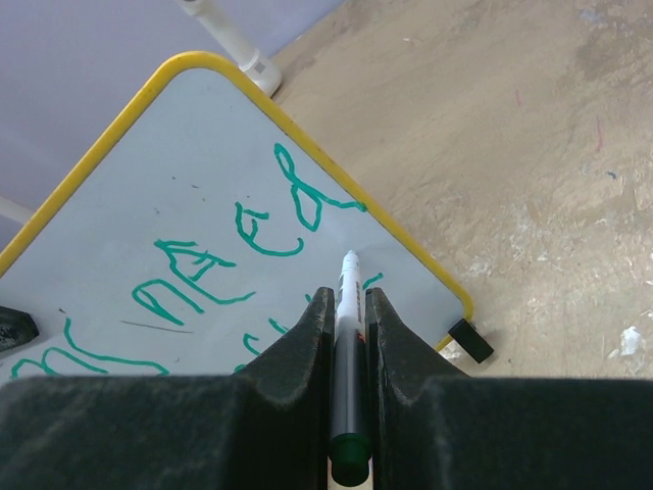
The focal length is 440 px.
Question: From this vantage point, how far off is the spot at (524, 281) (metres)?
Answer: 0.276 m

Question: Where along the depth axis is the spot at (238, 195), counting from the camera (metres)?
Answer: 0.206 m

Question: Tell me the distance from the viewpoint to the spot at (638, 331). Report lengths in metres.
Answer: 0.228 m

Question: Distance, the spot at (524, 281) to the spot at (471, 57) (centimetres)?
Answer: 21.9 cm

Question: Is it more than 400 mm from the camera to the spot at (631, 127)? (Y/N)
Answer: N

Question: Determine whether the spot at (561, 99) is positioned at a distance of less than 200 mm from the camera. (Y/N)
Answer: N

